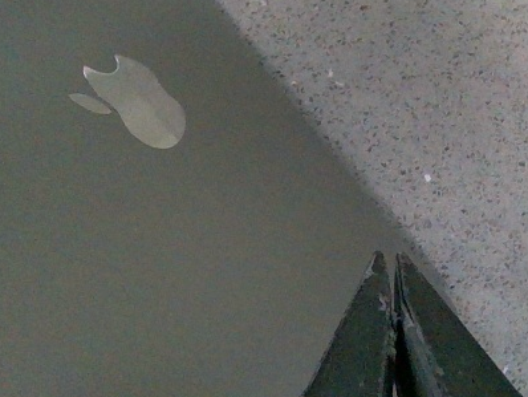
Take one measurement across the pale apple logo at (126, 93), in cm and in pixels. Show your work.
True size ≈ 4.8 cm
Edges: (83, 68), (184, 128)
Size in pixels = √((184 - 83)² + (128 - 68)²) = 117 px
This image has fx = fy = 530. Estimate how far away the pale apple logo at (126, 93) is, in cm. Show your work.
Distance = focal length · true size / size in pixels = 530 · 4.8 / 117 = 21.7 cm
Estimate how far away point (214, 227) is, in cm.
22.5
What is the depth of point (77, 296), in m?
0.203
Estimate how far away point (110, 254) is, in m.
0.209
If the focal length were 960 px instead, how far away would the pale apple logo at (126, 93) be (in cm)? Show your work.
Distance = focal length · true size / size in pixels = 960 · 4.8 / 117 = 39.4 cm
